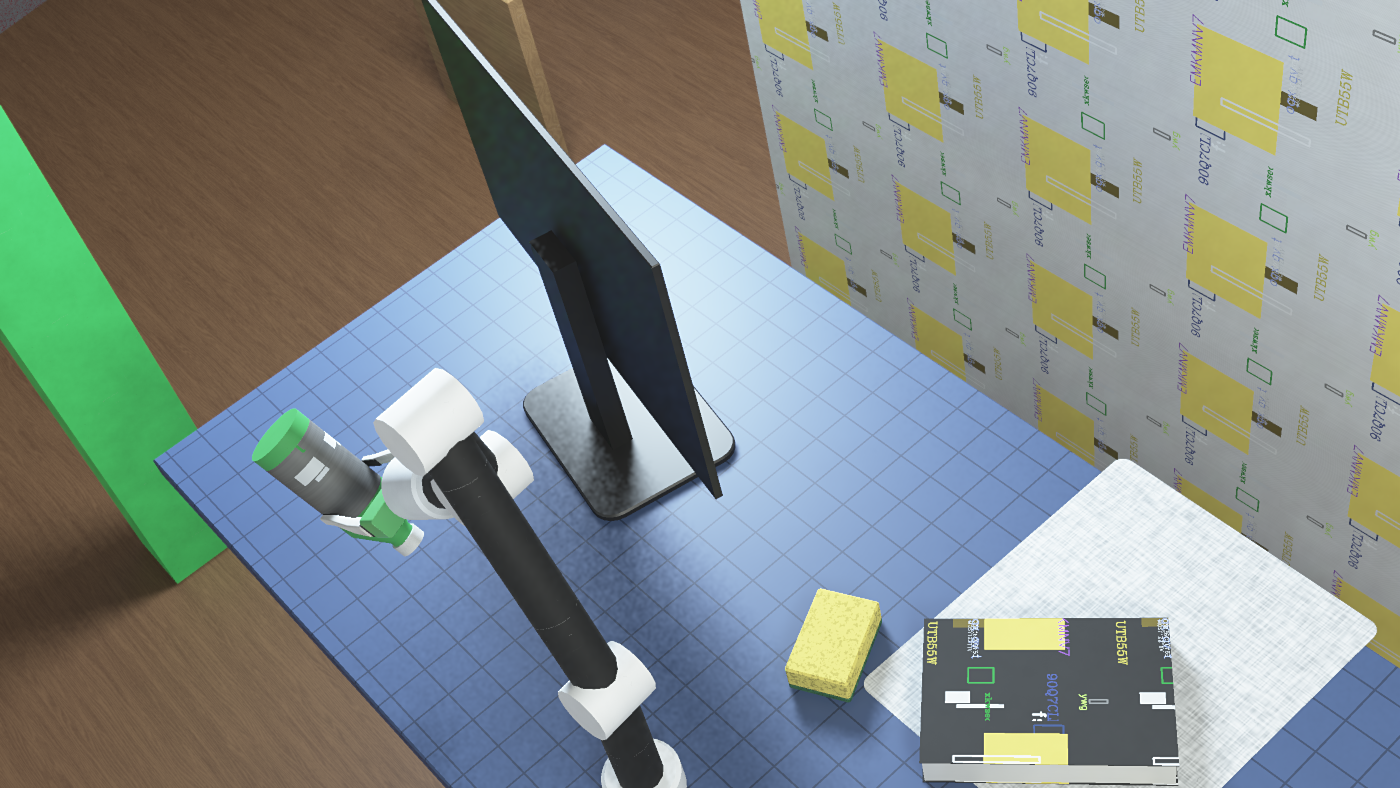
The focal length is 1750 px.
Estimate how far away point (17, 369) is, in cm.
340.6
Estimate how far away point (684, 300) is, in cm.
201.3
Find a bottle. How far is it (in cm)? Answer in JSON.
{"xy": [325, 474], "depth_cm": 161.7}
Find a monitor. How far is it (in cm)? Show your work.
Pixel: (589, 308)
Endpoints: (459, 27), (660, 497)
Size in pixels = √((660 - 459)² + (497 - 27)²) = 511 px
Physical size ≈ 51.9 cm
Distance = focal length × physical size / size in pixels = 1750 × 51.9 / 511 = 177.7 cm
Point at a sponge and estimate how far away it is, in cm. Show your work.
Pixel: (834, 645)
Endpoints: (814, 693), (852, 596)
Size in pixels = √((852 - 814)² + (693 - 596)²) = 104 px
Physical size ≈ 10.0 cm
Distance = focal length × physical size / size in pixels = 1750 × 10.0 / 104 = 168.3 cm
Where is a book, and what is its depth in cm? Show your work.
Pixel: (1048, 701)
Endpoints: (921, 702), (1174, 702)
Size in pixels = 1174 - 921 = 253 px
Physical size ≈ 22.1 cm
Distance = focal length × physical size / size in pixels = 1750 × 22.1 / 253 = 152.9 cm
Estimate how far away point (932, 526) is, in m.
1.74
